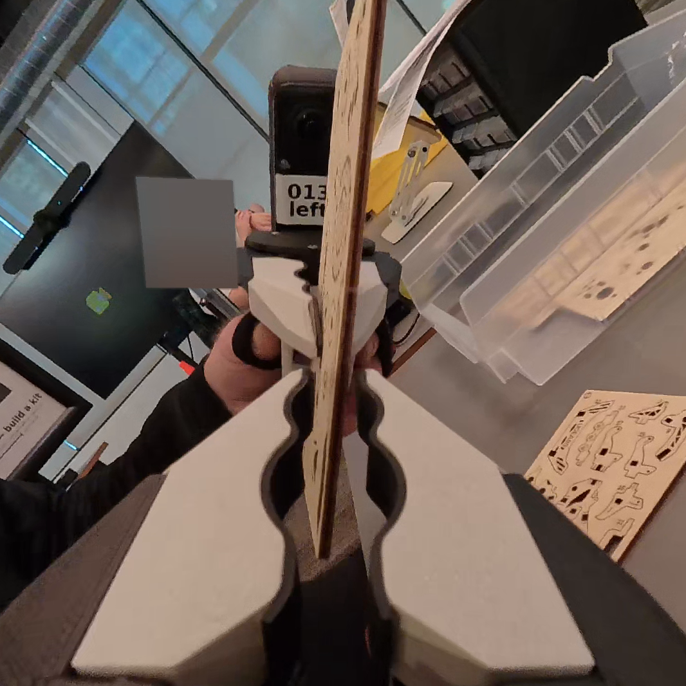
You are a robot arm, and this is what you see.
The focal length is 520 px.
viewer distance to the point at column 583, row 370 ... 37.5 cm
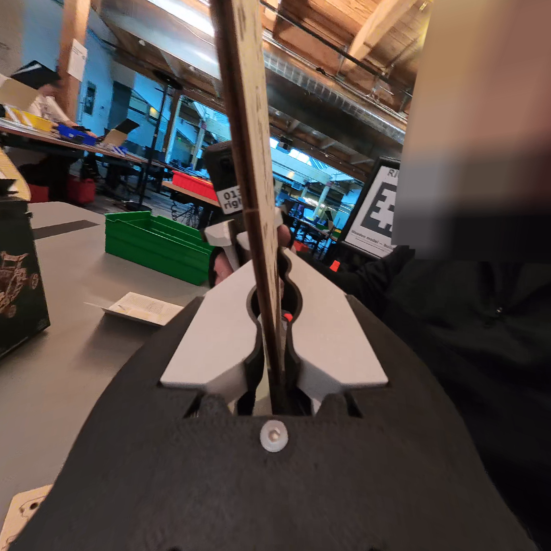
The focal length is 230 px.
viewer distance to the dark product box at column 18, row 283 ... 28.5 cm
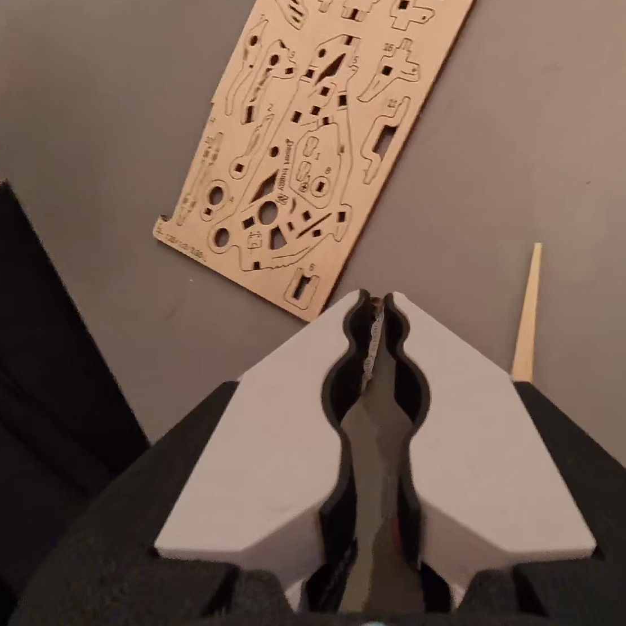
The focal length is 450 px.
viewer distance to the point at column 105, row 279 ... 22.7 cm
